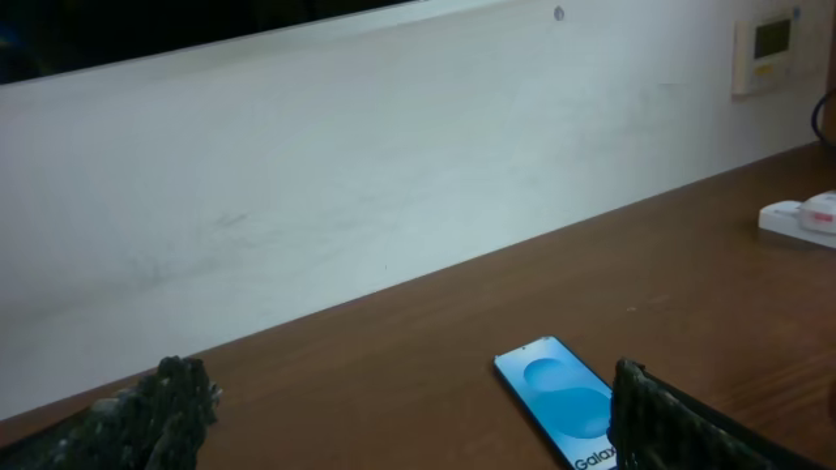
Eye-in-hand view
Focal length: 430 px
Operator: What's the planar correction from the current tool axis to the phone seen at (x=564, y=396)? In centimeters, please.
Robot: 13.3 cm right; 22.7 cm down
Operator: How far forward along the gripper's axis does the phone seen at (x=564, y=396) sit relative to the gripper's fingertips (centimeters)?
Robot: 21.0 cm
